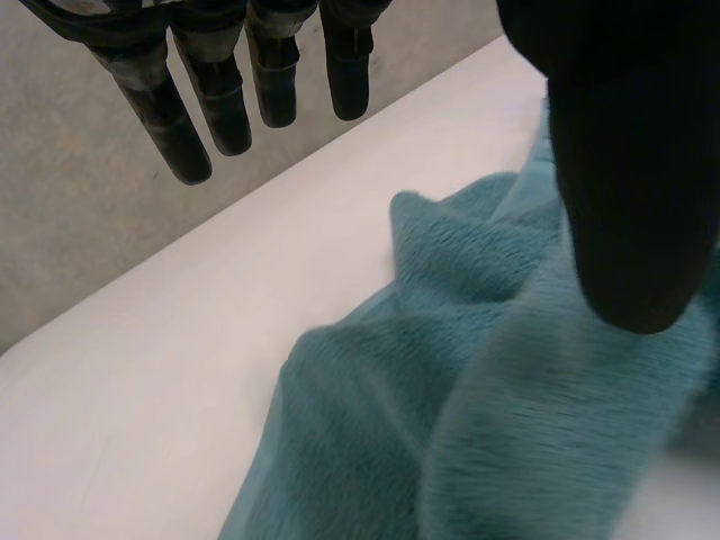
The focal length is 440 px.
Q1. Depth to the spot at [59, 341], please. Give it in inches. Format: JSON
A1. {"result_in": 23.2}

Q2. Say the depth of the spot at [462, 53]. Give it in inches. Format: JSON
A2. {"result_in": 33.3}

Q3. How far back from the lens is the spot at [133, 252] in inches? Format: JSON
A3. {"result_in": 27.5}

